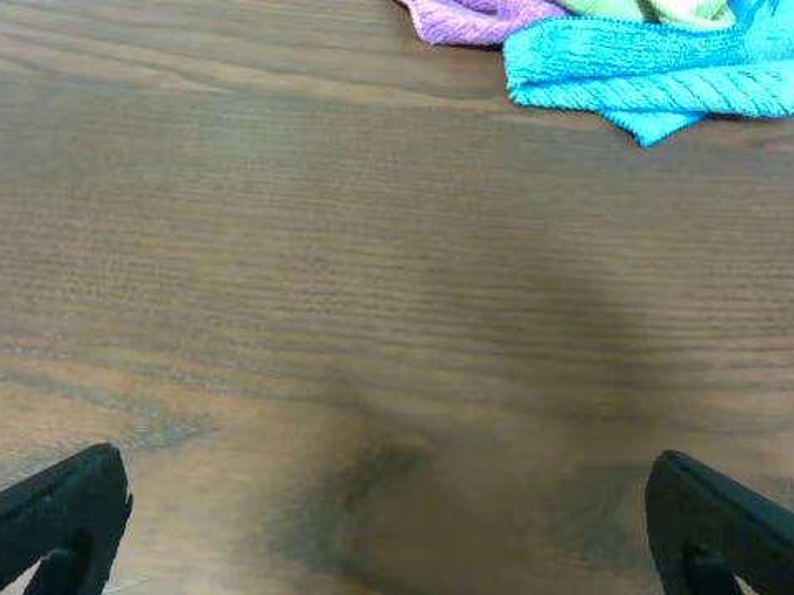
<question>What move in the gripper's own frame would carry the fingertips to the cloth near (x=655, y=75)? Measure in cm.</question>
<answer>Approximately 14.3 centimeters to the right, 6.0 centimeters up and 23.2 centimeters forward.</answer>
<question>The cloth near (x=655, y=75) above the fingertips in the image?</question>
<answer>Yes.</answer>
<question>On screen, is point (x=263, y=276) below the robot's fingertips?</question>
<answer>No.</answer>
